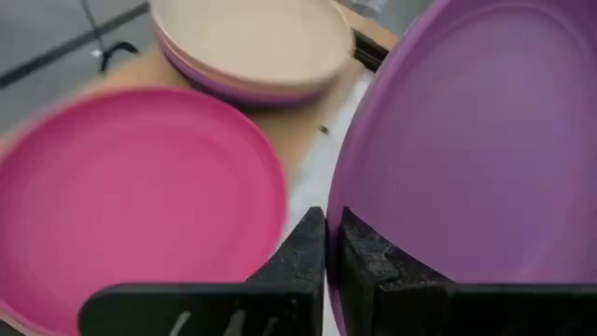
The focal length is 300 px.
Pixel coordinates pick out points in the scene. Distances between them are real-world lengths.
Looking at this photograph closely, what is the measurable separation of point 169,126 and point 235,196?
0.286 ft

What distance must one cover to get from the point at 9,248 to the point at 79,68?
1518 millimetres

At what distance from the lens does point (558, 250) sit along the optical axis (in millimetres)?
169

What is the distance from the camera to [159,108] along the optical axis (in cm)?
26.3

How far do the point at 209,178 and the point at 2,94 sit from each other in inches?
59.14

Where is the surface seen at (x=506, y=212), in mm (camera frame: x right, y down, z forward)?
(103, 21, 151)

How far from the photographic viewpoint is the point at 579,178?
16.3 centimetres

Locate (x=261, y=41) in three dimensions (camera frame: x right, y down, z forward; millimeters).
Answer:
(-40, -133, 309)

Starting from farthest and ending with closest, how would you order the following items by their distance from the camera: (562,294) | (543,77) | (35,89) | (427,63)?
(35,89) > (543,77) > (427,63) > (562,294)

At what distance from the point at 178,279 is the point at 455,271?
0.176 metres

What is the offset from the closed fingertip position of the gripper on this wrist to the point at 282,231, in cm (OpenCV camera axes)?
(-2.4, 2.7, 12.2)

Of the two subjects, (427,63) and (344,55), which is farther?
(344,55)

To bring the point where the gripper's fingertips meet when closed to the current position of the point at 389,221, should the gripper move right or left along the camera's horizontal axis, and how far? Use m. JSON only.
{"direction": "right", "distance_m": 0.027}

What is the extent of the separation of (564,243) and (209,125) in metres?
0.266

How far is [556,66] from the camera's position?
13.8 cm

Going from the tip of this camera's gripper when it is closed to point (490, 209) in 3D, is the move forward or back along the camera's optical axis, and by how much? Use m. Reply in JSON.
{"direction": "forward", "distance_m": 0.037}

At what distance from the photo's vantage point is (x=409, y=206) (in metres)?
0.129

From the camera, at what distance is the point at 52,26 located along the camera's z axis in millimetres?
1427

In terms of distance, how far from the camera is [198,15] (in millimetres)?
289

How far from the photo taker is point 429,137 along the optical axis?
0.124 meters

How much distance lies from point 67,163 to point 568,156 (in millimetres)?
327

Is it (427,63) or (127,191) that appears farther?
(127,191)

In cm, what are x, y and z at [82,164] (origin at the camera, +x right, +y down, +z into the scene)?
(-16.9, -0.5, 23.1)

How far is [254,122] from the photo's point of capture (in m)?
0.284

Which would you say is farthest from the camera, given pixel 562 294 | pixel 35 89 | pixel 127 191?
pixel 35 89

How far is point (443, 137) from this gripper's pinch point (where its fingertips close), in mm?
62

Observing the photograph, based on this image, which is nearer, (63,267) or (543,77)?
(543,77)
